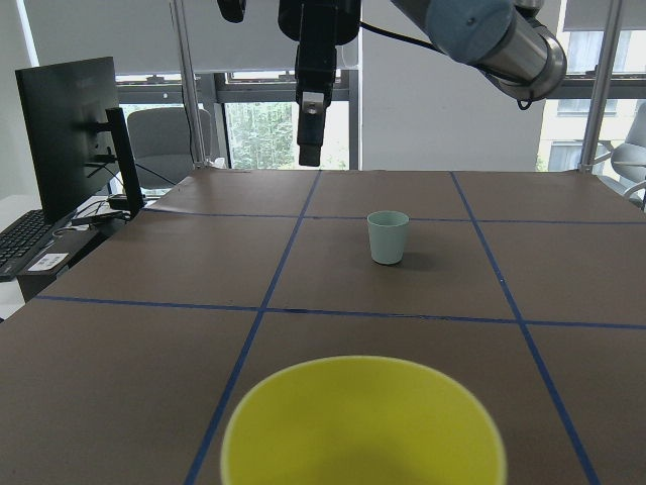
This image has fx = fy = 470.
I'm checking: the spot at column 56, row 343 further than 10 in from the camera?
Yep
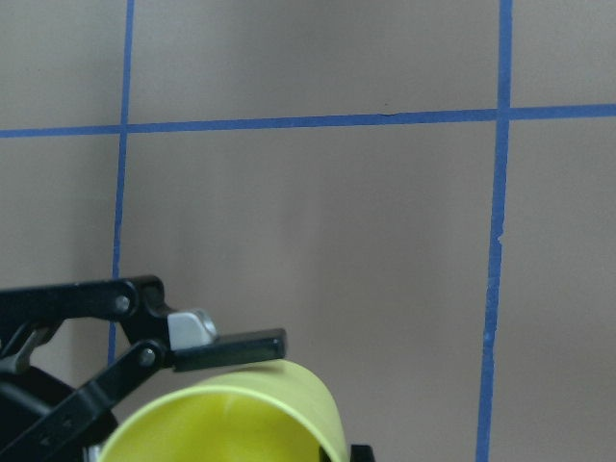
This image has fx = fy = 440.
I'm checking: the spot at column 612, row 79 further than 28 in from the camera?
Nope
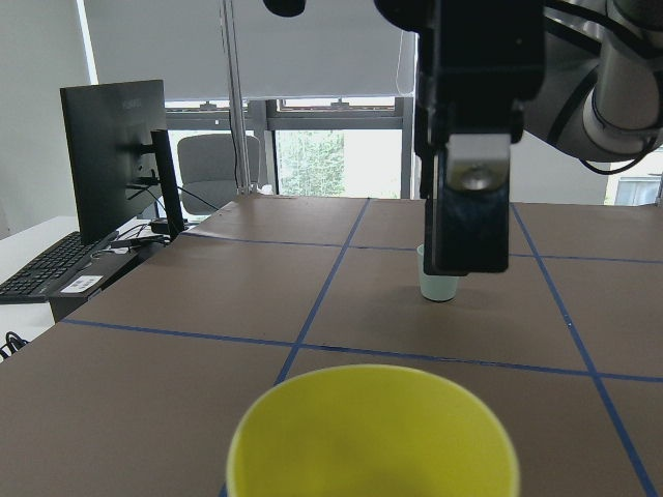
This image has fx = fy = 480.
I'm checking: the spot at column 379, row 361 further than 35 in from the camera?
Nope
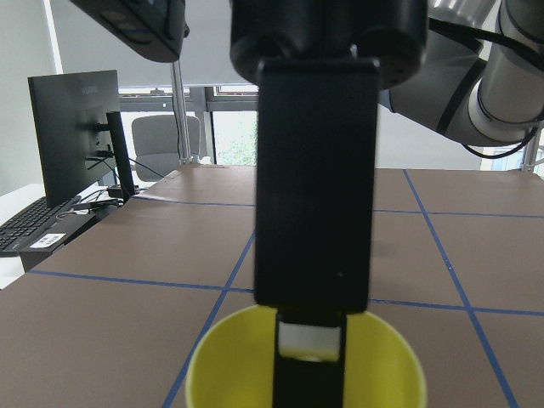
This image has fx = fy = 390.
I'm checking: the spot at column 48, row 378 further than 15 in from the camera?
Yep
